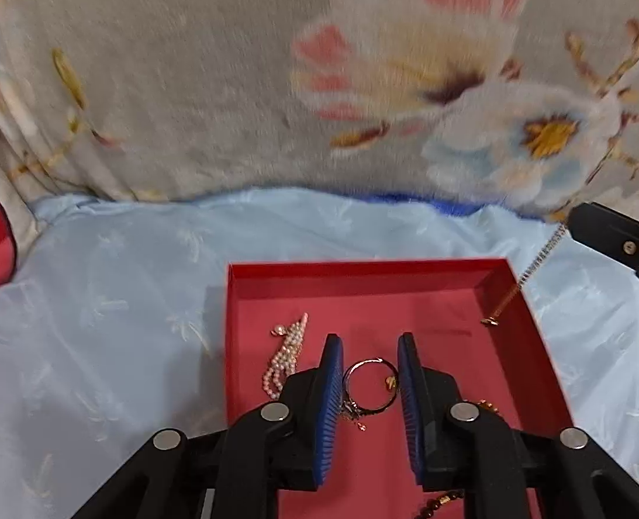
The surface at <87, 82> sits 10 inches from the camera.
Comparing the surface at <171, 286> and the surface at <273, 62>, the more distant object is the surface at <171, 286>.
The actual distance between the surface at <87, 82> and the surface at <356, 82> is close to 10 inches.
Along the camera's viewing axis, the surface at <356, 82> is 11 inches out.
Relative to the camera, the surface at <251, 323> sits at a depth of 11 inches.
